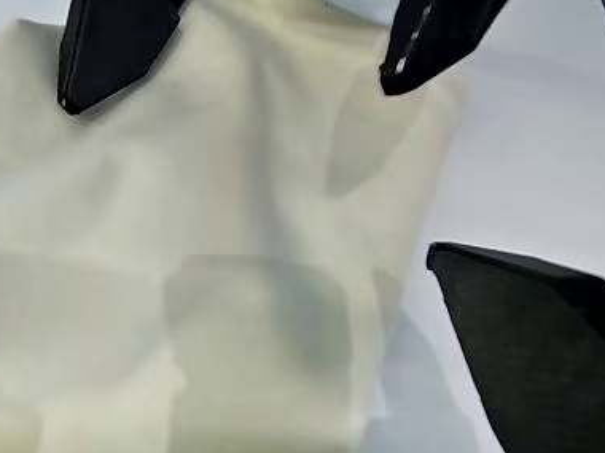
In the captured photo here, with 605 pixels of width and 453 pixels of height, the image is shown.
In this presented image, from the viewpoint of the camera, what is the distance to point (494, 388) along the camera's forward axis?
3.38 inches

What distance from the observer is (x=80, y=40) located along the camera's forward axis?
0.141 metres

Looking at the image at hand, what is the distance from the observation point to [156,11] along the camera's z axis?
15.9cm

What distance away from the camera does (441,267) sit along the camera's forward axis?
4.12 inches

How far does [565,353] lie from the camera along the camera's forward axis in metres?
0.070

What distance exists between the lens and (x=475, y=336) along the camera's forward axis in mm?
92

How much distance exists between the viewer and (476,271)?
0.092 meters

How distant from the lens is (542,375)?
0.074 m

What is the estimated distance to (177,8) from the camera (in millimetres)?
164
